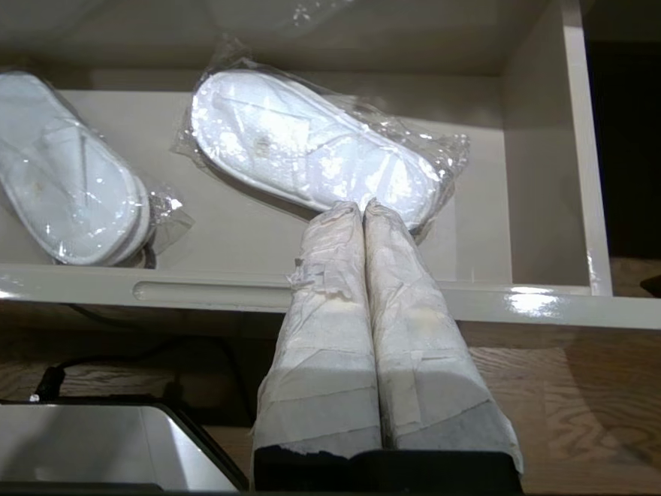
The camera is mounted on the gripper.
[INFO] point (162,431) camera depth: 57.5 centimetres
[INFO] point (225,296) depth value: 28.2 centimetres
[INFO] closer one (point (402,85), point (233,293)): point (233,293)
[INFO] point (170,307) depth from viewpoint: 28.7 centimetres
